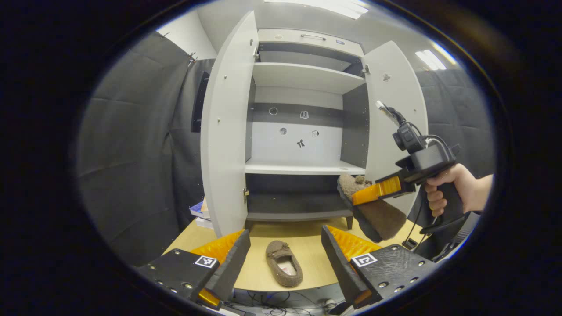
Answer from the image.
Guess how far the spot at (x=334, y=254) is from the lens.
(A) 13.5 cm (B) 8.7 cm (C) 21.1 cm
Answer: B
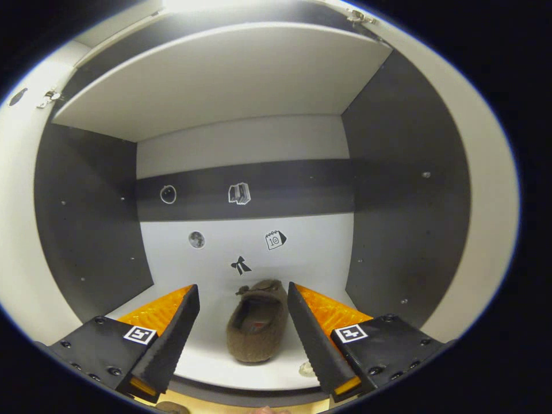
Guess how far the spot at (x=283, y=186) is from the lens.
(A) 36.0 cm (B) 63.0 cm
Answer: A
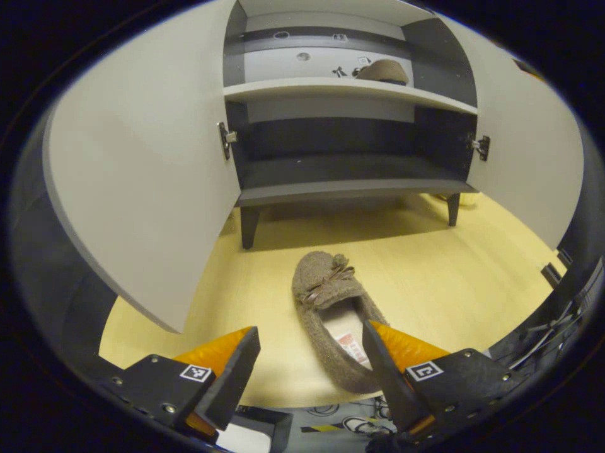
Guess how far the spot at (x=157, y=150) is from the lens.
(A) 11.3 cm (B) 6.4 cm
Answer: A
